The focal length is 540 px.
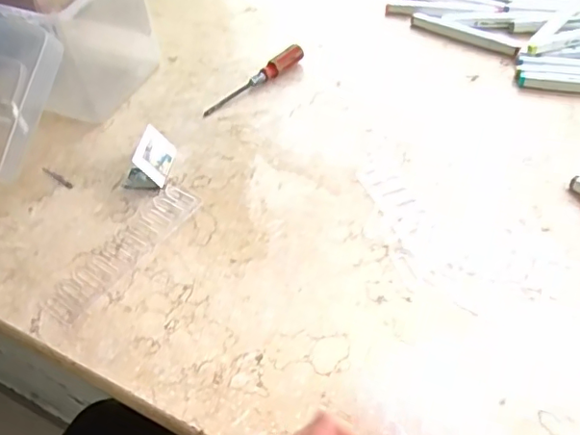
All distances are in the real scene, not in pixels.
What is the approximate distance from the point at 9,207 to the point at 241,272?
0.866 feet

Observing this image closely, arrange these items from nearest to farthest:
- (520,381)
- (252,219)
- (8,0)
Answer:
(520,381) < (252,219) < (8,0)

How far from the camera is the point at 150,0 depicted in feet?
2.701

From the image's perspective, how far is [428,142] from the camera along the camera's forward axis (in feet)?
1.983

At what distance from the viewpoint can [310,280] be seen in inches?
19.40

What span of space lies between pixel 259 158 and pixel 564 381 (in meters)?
0.360

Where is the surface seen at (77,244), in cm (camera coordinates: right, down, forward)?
(-20.7, 2.7, 53.1)

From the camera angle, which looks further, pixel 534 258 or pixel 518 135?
pixel 518 135

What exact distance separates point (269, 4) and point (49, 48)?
37.2 centimetres

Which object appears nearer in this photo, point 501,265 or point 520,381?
point 520,381

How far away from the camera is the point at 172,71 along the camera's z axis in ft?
2.318

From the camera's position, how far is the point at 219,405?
42.5 centimetres

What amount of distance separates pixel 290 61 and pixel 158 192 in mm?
247

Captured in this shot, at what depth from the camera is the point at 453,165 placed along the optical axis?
58.1 cm

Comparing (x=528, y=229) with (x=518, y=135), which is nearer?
(x=528, y=229)

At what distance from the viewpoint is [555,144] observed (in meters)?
0.596

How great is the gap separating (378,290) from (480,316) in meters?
0.088

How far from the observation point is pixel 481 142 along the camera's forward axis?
602mm

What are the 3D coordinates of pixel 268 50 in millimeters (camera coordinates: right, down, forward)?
(-29, -226, 739)

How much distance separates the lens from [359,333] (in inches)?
18.01

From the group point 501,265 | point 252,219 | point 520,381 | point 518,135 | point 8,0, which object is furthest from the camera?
point 8,0

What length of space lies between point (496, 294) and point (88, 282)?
368mm

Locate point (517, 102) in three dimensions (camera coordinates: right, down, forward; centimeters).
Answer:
(26.8, -13.5, 63.9)
